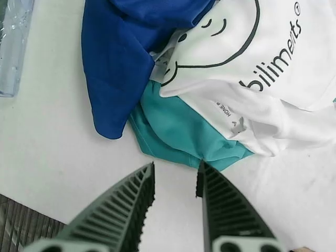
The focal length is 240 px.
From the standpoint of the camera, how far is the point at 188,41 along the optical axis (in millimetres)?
200

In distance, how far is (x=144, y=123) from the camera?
0.279m

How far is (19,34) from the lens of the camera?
33.1 cm

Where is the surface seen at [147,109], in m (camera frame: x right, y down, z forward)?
(-0.023, -0.019, 0.267)

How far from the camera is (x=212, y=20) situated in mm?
200

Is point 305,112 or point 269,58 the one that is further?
point 305,112

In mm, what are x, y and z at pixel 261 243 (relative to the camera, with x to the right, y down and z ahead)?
(29, 37, 74)

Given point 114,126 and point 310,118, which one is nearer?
point 310,118

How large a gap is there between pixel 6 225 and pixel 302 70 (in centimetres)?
160.4

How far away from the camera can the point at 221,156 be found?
248 mm

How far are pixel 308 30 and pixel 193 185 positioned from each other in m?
0.199

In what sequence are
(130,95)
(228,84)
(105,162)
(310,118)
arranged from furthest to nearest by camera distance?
1. (105,162)
2. (130,95)
3. (310,118)
4. (228,84)

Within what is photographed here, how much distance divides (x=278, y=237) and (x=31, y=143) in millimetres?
347

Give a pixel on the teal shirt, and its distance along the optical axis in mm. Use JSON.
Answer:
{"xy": [178, 131], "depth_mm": 258}

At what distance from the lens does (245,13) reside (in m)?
0.197

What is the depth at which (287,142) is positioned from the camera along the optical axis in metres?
0.250

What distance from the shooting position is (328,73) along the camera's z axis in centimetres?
21.9

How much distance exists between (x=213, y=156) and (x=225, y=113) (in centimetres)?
4.7
